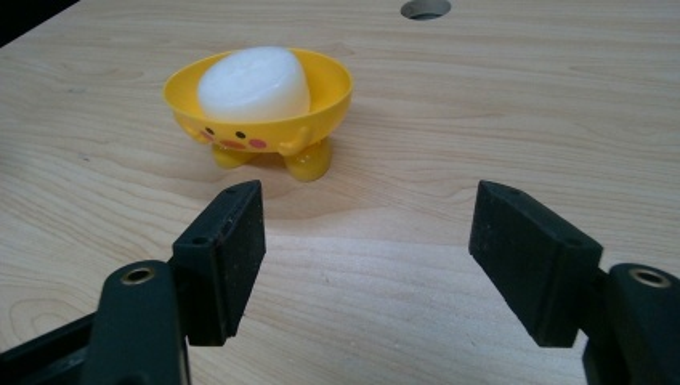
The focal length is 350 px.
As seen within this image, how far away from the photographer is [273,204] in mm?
219

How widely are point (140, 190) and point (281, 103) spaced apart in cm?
13.2

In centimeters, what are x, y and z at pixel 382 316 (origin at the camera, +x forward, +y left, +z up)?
(16.6, -2.1, -6.0)

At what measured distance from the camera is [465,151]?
0.222m

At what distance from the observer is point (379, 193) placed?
0.697 feet

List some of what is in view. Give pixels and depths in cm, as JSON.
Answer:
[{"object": "small yellow plastic bowl", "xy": [284, 132], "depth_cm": 18.7}, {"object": "white rounded bar", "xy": [255, 82], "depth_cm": 19.3}]

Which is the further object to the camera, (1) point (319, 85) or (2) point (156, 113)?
(2) point (156, 113)

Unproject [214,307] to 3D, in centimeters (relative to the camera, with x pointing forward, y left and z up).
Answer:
(7.1, 2.5, -2.3)

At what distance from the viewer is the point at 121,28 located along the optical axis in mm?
448

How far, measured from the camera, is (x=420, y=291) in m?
0.171

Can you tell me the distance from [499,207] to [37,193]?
0.328m

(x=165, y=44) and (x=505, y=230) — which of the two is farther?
(x=165, y=44)

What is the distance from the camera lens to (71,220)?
242 mm

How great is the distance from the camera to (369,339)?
16.1 cm

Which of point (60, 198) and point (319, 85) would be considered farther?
point (60, 198)

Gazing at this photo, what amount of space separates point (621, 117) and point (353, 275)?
0.198 metres

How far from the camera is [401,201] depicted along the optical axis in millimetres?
206

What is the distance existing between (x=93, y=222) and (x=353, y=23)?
290mm
